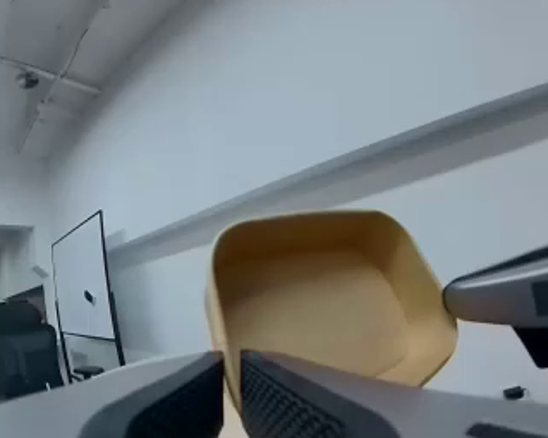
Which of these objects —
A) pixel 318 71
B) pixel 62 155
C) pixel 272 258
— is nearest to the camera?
pixel 272 258

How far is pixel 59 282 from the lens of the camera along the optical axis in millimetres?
1854

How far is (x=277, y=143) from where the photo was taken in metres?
1.150

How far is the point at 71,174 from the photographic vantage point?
7.163 ft

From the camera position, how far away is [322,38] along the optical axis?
108.5 centimetres

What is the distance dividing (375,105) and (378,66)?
182mm

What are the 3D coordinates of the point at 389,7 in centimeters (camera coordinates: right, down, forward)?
(54.4, -92.6, 95.4)

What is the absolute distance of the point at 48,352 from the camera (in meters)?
1.083

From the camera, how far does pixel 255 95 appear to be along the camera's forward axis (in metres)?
1.222

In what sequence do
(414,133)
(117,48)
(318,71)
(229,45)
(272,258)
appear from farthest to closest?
1. (117,48)
2. (229,45)
3. (318,71)
4. (414,133)
5. (272,258)

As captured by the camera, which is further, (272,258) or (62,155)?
(62,155)

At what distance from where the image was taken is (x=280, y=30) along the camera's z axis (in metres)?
1.183

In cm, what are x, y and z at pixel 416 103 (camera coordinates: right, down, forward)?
(54.9, -43.1, 90.8)

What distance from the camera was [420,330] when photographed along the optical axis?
0.180m

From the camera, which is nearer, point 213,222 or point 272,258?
point 272,258

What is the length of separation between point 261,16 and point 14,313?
7.394 feet

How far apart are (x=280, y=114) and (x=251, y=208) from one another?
1.623 ft

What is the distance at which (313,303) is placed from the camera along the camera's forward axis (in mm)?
168

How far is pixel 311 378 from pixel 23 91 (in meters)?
3.242

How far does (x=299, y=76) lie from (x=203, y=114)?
0.574 meters

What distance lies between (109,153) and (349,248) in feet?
7.275

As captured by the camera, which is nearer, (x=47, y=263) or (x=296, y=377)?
(x=296, y=377)

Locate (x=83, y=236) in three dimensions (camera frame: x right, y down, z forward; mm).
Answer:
(-1442, 126, 1633)
